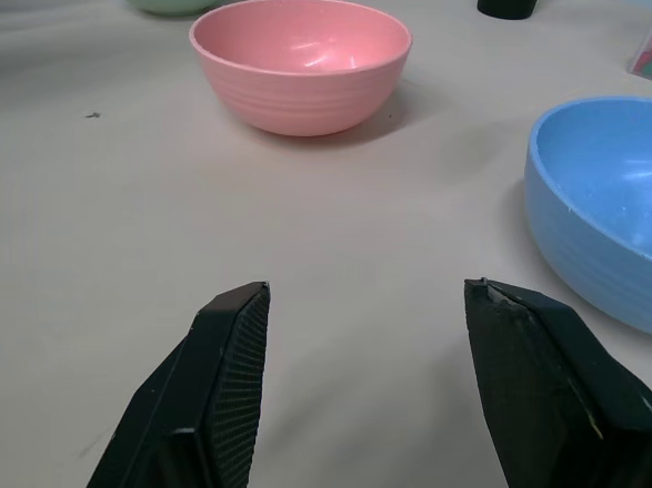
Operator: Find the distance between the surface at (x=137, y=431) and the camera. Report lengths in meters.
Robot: About 0.059 m
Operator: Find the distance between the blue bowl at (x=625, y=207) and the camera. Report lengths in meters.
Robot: About 0.216 m
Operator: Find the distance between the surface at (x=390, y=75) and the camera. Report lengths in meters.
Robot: About 0.241 m
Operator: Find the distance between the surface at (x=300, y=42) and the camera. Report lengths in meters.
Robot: About 0.313 m
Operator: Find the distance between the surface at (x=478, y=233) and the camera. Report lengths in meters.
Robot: About 0.216 m
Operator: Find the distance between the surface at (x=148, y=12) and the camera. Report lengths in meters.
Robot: About 0.431 m
